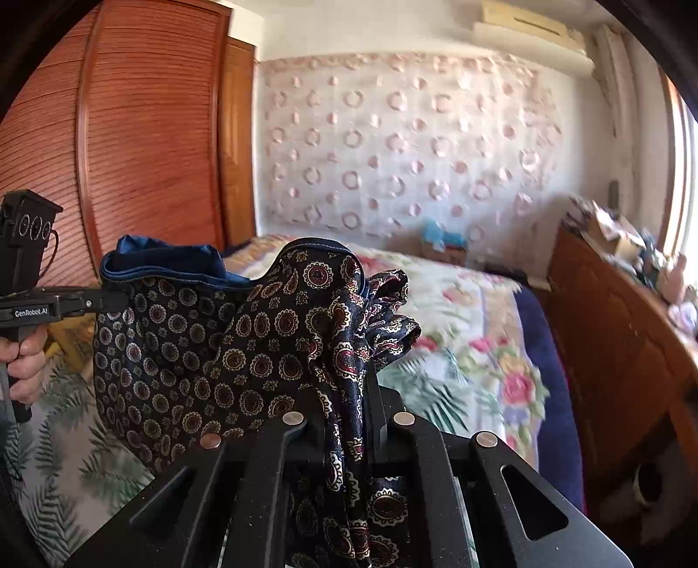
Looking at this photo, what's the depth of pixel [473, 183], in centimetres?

153.9 cm

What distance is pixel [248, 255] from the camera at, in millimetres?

1192 mm

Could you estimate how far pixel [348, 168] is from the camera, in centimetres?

176.0 cm

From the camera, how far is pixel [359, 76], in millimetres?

1395 mm

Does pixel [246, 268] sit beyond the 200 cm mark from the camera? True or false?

false

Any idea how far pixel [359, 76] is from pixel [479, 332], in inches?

68.5 in

